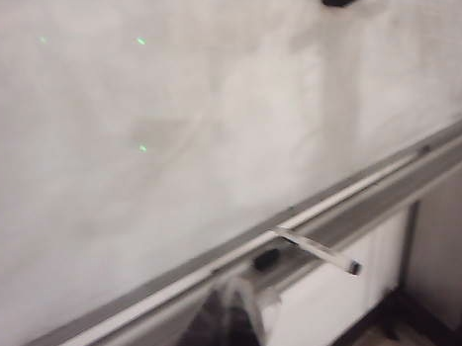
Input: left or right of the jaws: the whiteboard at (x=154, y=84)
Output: left
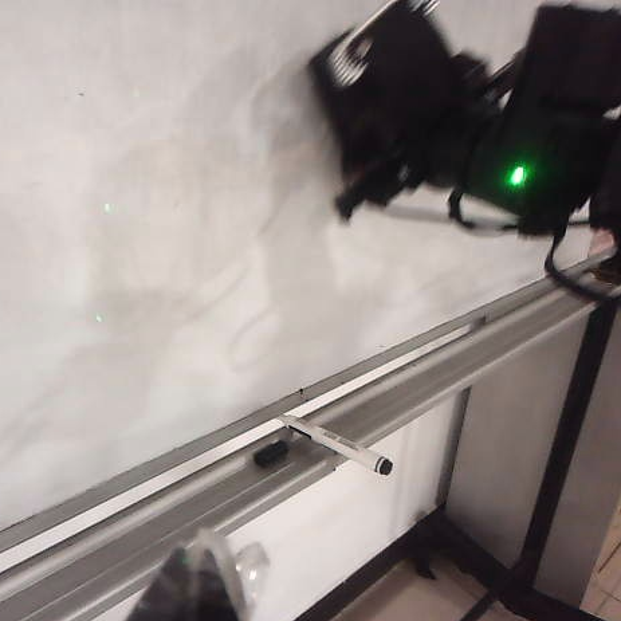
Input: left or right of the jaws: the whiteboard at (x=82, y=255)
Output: left
